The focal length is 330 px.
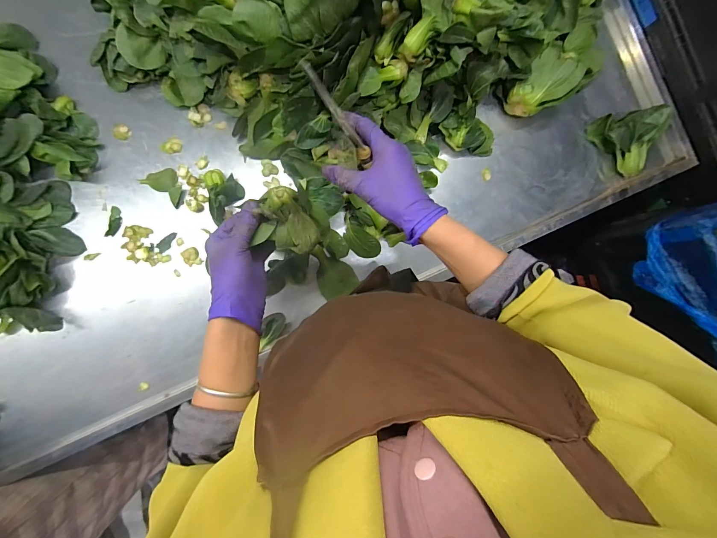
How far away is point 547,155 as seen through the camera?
627 mm

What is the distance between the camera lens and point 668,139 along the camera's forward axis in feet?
2.104

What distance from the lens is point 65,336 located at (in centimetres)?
53.9

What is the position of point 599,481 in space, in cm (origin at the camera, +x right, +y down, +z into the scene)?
(11.1, 9.8, 15.2)

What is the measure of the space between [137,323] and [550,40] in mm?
818

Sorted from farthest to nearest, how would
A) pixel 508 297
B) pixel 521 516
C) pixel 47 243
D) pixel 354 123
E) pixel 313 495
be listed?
pixel 47 243 > pixel 354 123 > pixel 508 297 > pixel 313 495 > pixel 521 516

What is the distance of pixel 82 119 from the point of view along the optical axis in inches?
21.34

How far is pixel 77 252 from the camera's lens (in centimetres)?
54.0

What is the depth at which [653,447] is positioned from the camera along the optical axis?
16.3 cm

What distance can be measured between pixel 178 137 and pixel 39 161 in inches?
8.24

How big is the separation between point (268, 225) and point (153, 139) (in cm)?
33.6

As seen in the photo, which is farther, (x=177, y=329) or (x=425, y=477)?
(x=177, y=329)

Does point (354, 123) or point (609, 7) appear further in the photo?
point (609, 7)

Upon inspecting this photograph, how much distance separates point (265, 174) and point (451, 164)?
0.332m

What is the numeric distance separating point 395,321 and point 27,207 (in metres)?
0.600

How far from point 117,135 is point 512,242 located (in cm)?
69.9

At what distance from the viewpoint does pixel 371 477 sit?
0.555ft

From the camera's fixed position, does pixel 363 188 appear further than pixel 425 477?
Yes

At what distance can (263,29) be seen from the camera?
396 mm

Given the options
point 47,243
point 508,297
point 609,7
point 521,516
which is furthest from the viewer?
point 609,7

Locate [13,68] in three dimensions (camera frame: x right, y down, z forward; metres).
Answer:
(-0.529, -0.306, 0.507)

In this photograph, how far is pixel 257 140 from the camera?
0.543 metres

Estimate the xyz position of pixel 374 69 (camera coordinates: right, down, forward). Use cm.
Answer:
(2.4, -29.5, 49.0)
